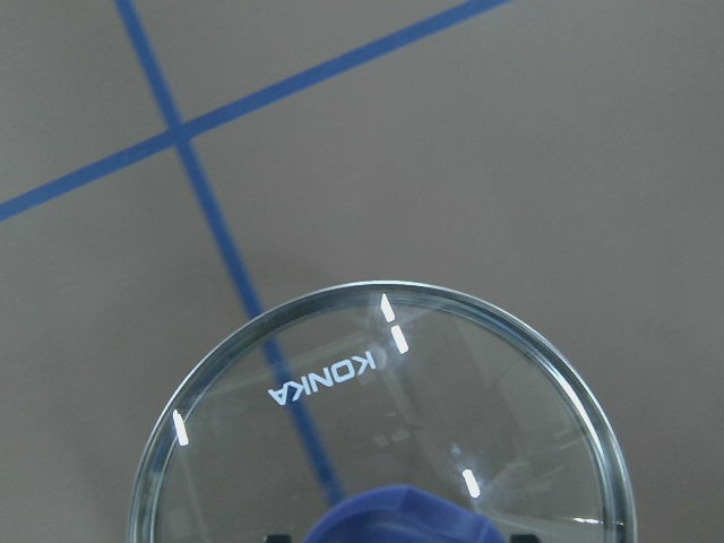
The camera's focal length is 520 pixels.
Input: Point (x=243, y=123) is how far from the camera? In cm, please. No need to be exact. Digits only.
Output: 31
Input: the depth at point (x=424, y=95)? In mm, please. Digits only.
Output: 305
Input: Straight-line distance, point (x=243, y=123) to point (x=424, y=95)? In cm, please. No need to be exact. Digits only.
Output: 11
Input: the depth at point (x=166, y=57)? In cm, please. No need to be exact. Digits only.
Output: 31
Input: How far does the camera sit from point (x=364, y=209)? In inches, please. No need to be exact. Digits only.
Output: 12
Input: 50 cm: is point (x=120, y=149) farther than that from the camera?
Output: nope
